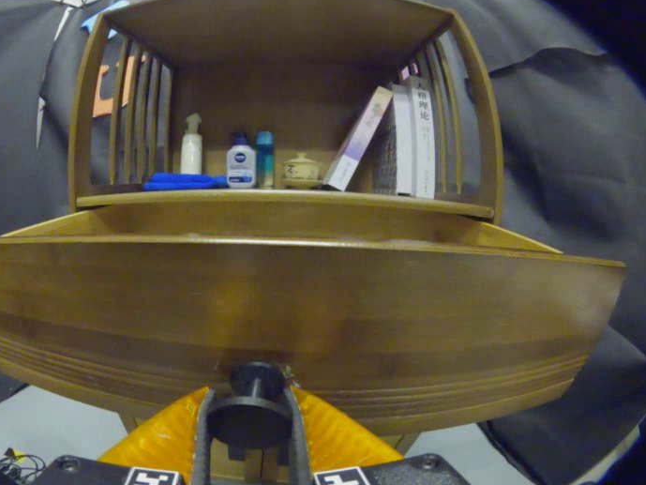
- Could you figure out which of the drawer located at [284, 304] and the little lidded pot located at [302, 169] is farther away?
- The little lidded pot.
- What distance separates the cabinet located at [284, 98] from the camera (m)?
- 0.609 meters.
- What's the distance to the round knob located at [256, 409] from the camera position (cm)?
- 8.8 centimeters.
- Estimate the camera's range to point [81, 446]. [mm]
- 237 millimeters.
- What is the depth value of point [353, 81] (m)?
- 0.613 meters.
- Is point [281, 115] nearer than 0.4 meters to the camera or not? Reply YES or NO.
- NO.
